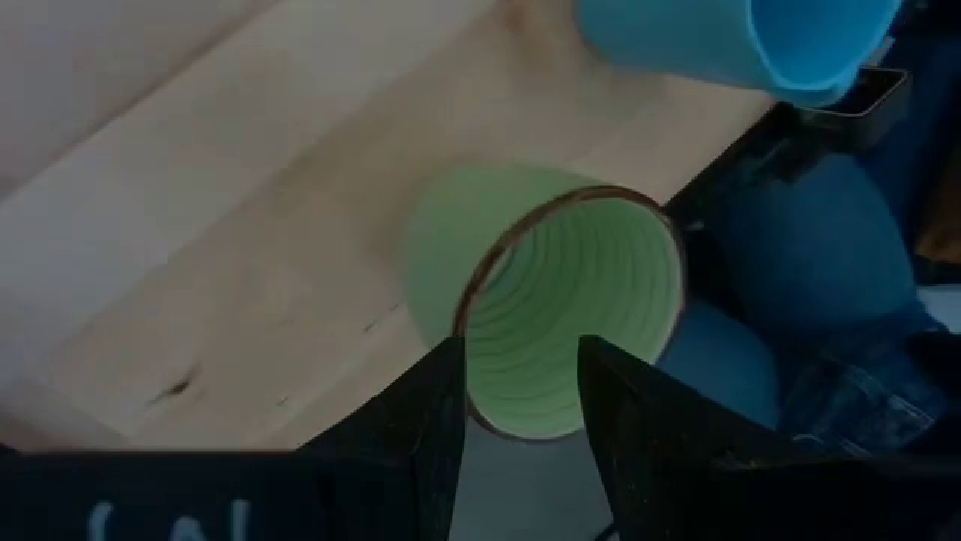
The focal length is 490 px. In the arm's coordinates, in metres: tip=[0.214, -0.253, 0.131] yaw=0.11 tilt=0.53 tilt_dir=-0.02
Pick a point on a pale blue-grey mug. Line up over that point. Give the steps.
Pale blue-grey mug: pixel (786, 47)
Going straight down, the gripper lands at: (461, 304)
Gap right in the picture ~ 0.148 m
Gap up in the picture ~ 0.067 m
Picture right, in the arm's axes = (cos(yaw), sin(yaw)) = (cos(0.11), sin(0.11)) = (0.994, 0.110)
Picture up, in the arm's axes = (-sin(yaw), cos(yaw)) = (-0.110, 0.994)
Move = gap right * picture right + gap up * picture up = 0.148 * (0.994, 0.110) + 0.067 * (-0.110, 0.994) = (0.140, 0.083) m
Target = tip + move = (0.214, -0.253) + (0.140, 0.083) = (0.354, -0.170) m
Distance to move = sqrt(0.140**2 + 0.083**2) = 0.163 m
Already lined up (within 0.02 m)? 0.163 >= 0.02, so no
